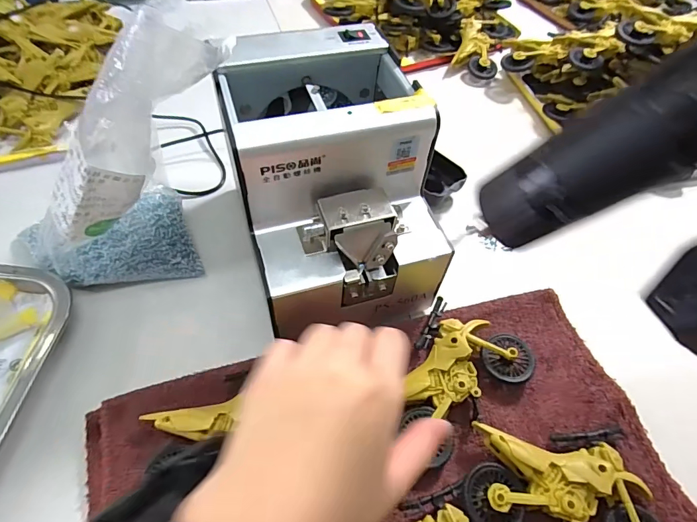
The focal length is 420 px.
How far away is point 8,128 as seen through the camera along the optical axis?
1.352 feet

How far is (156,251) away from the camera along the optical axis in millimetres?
330

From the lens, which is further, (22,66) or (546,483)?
(22,66)

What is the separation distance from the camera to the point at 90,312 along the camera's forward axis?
1.034 feet

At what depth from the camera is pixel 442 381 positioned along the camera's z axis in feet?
0.932

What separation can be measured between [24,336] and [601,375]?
422 millimetres

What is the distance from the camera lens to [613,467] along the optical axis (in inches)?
9.96

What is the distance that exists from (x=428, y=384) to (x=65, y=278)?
0.927ft

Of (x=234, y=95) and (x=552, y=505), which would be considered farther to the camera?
(x=234, y=95)

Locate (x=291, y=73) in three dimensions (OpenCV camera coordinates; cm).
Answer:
(-4.0, -13.1, 29.1)

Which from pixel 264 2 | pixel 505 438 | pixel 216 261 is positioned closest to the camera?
pixel 505 438

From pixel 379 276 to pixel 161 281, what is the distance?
0.185 meters

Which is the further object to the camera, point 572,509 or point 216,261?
point 216,261

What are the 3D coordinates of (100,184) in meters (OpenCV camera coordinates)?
(-0.151, -0.046, 0.253)

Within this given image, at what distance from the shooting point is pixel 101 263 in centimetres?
32.2

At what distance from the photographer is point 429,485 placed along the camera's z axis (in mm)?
263

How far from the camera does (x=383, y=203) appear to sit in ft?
0.875

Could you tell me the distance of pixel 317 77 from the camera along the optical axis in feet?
0.981

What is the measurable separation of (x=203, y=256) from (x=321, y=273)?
0.471ft

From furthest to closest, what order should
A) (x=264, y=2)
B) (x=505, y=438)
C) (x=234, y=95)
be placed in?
(x=264, y=2), (x=234, y=95), (x=505, y=438)

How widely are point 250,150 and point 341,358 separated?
123 mm

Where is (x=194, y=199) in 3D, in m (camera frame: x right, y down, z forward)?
(-0.141, -0.056, 0.382)

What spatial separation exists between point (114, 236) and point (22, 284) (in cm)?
7.4
